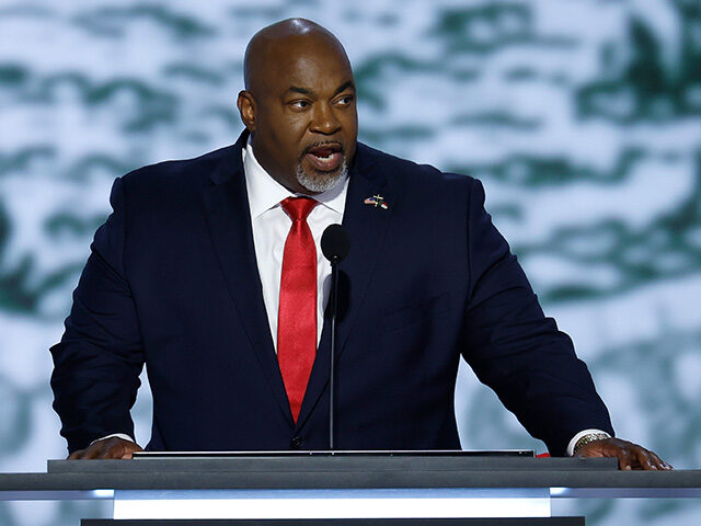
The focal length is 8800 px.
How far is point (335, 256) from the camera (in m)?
10.624
